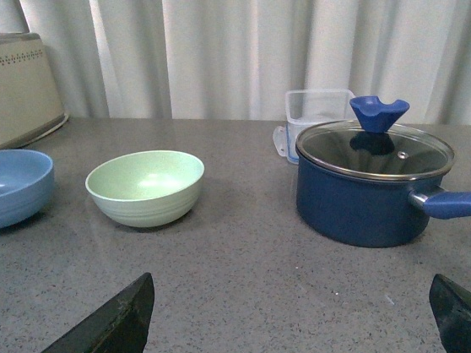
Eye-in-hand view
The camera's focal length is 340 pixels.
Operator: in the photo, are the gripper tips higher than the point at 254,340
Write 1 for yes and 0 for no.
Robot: 1.
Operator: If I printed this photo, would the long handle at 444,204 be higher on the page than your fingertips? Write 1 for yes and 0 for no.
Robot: 1.
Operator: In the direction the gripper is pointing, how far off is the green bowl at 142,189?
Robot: Around 12.7 inches forward.
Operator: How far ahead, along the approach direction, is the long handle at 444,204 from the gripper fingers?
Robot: Approx. 7.1 inches.
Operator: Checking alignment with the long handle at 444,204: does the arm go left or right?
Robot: That's right.
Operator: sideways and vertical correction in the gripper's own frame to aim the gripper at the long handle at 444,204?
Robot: It's 6.1 inches right and 3.0 inches down.
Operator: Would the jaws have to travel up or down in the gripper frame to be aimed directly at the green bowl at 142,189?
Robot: Move the gripper down.
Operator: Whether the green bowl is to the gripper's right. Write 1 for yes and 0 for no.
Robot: 0
